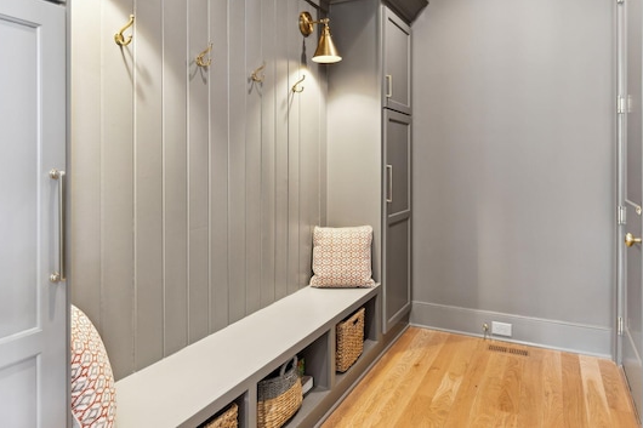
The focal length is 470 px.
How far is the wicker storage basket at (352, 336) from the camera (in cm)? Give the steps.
Endpoints: (363, 308), (338, 373)
Real size ≈ 36.5 cm
Size in pixels = √((363 - 338)² + (373 - 308)²) = 70 px
Depth = focal length × real size / size in pixels = 470 × 36.5 / 70 = 245.1 cm
